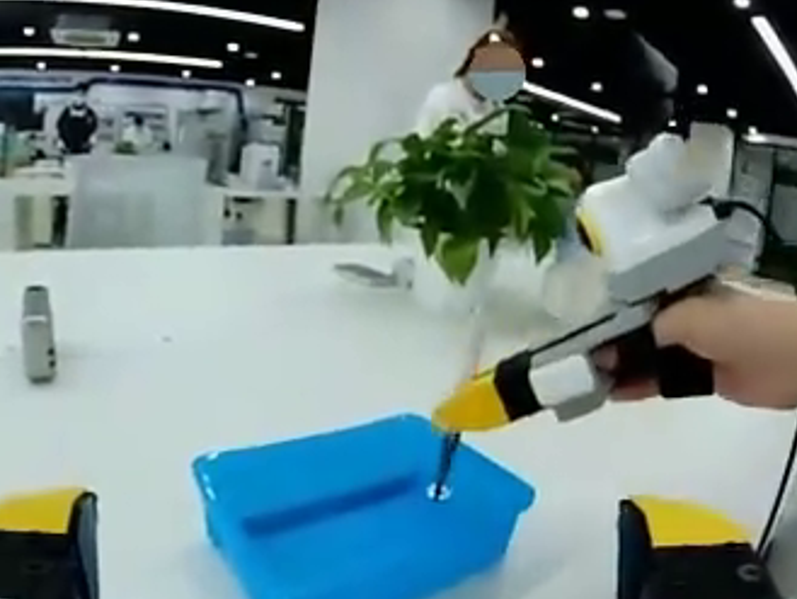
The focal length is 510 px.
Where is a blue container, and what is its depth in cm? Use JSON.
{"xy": [325, 525], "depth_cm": 29.5}
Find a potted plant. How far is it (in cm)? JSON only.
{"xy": [483, 185], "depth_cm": 71.3}
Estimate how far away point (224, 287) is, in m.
0.836
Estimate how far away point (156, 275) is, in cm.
87.1
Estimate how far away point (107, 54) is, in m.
4.494
